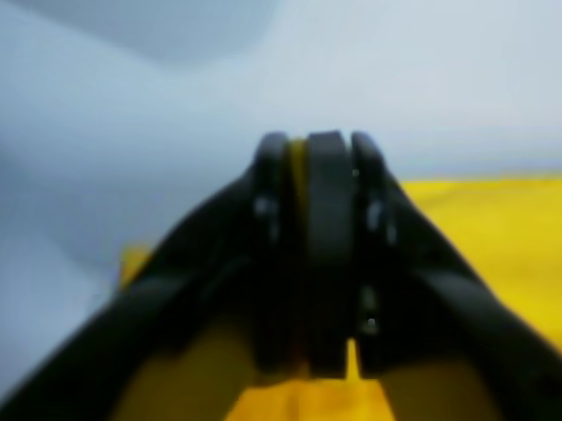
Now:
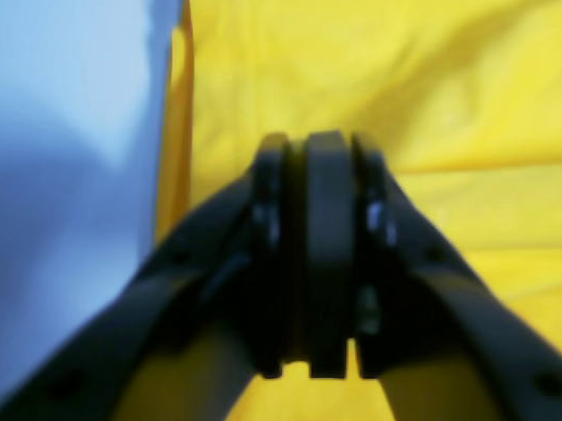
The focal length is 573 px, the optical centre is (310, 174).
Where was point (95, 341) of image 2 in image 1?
on the gripper
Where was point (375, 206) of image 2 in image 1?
on the gripper
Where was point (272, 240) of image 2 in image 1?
on the gripper
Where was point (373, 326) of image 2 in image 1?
on the gripper
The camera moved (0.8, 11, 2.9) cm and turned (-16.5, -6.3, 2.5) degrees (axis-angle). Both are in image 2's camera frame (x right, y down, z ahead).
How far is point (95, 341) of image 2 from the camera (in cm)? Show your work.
Same point in image 1: it moves with the camera, so can't triangulate
Estimated depth ≈ 6.8 cm
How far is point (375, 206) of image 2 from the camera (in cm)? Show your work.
Same point in image 1: it moves with the camera, so can't triangulate
Estimated depth ≈ 9.3 cm
